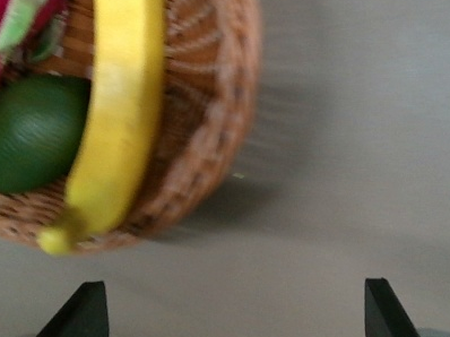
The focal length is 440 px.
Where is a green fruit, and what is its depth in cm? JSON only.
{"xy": [22, 147], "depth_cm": 25.0}
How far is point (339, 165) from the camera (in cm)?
29.3
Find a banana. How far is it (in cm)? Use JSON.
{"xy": [105, 179], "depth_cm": 24.3}
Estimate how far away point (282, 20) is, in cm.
29.1
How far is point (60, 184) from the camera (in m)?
0.275
